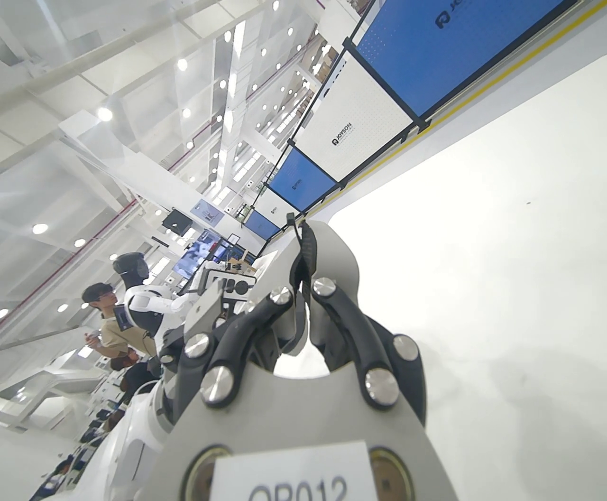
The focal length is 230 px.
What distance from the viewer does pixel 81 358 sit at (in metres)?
4.464

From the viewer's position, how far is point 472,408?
0.552 ft

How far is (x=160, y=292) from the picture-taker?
59.45 inches

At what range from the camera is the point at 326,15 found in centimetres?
545.8

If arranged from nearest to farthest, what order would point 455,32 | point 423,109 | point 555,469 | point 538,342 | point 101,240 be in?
1. point 555,469
2. point 538,342
3. point 455,32
4. point 423,109
5. point 101,240

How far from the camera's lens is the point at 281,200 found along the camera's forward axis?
14.165 ft

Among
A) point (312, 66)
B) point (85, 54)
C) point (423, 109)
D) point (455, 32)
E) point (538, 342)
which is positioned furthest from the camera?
point (312, 66)

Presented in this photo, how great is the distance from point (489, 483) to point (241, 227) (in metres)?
5.652

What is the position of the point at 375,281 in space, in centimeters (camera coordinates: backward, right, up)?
(-36.3, 11.5, -7.0)

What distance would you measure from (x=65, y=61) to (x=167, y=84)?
177.1 cm

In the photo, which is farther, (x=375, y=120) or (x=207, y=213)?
(x=207, y=213)

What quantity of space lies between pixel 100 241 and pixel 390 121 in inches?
274.19

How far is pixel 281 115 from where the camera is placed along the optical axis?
695.2 centimetres

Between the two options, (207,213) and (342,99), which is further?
(207,213)

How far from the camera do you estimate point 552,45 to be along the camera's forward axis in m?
1.297

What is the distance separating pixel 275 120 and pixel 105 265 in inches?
260.62

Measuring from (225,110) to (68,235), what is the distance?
17.500ft

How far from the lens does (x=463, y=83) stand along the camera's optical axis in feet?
6.067

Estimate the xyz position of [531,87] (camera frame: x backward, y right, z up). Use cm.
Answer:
(-125.7, 131.8, 90.3)

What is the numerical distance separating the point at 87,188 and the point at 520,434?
22.836 feet

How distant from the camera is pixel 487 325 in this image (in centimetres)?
19.5

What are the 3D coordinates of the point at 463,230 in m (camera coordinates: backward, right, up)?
(-0.280, 0.204, 0.012)
